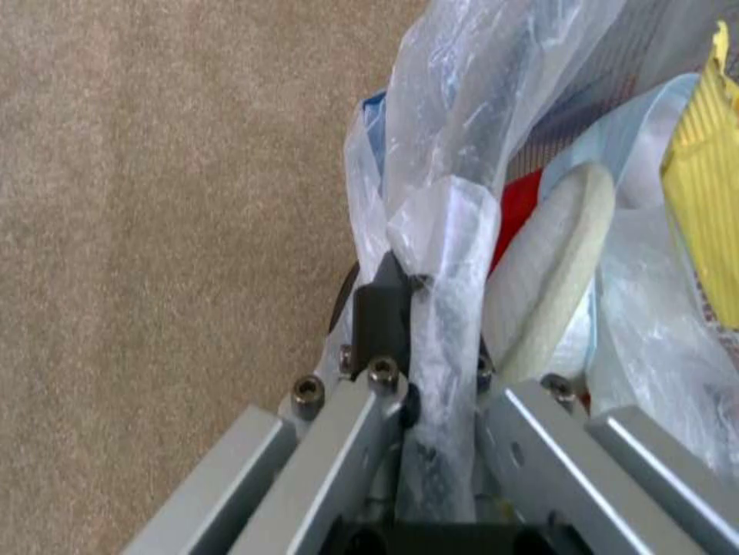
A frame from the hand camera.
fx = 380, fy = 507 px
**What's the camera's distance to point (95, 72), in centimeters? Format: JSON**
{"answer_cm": 39.9}

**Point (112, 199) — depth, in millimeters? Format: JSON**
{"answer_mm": 382}

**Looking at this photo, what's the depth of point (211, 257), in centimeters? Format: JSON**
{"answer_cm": 39.5}

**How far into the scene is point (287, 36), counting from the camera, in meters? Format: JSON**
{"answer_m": 0.460}

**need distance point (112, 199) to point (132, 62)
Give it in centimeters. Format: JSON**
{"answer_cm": 12.1}

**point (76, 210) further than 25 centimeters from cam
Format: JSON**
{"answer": true}

